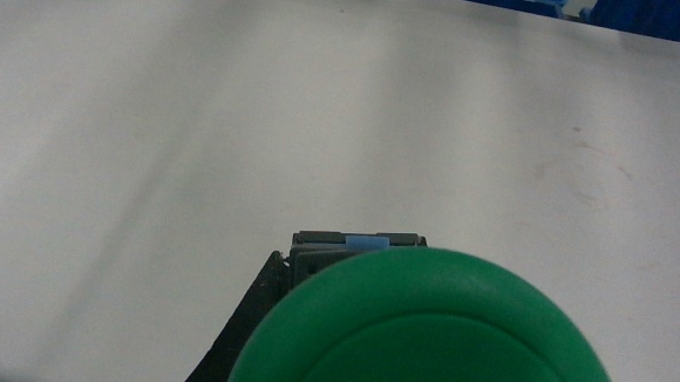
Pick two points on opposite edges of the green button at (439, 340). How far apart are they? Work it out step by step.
True span ≈ 5.0 cm
Endpoints: (247, 340), (587, 340)
Span in the image = 587 − 247 = 340 px
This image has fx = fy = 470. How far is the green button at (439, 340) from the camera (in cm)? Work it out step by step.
Depth = focal length × true span ÷ span in the image = 470 × 5.0 ÷ 340 = 6.9 cm
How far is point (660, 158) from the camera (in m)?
0.393
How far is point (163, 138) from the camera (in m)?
0.387
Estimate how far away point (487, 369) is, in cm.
6.2
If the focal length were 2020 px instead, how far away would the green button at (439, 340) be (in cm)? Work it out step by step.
Depth = focal length × true span ÷ span in the image = 2020 × 5.0 ÷ 340 = 29.7 cm
